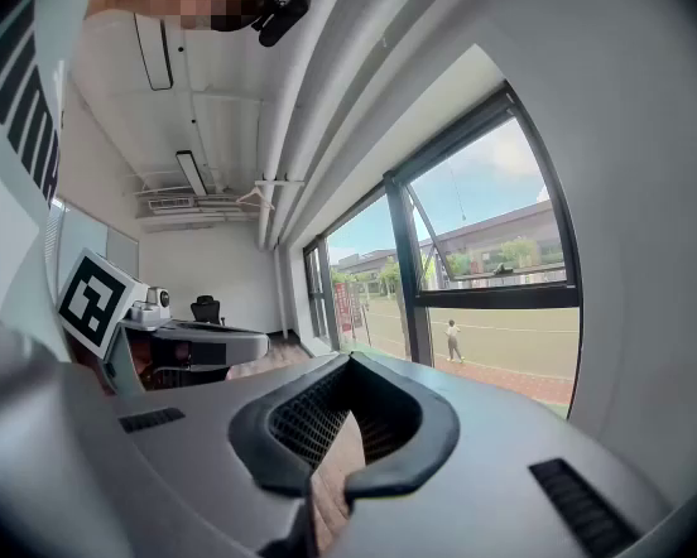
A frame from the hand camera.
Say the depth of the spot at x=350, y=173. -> 1.162 metres
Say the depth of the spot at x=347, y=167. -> 1.169 metres
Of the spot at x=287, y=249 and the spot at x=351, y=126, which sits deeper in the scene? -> The spot at x=287, y=249
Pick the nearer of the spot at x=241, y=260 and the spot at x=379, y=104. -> The spot at x=379, y=104
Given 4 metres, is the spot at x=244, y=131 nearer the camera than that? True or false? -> True
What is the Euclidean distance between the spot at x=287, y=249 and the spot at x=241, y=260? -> 1.209 metres
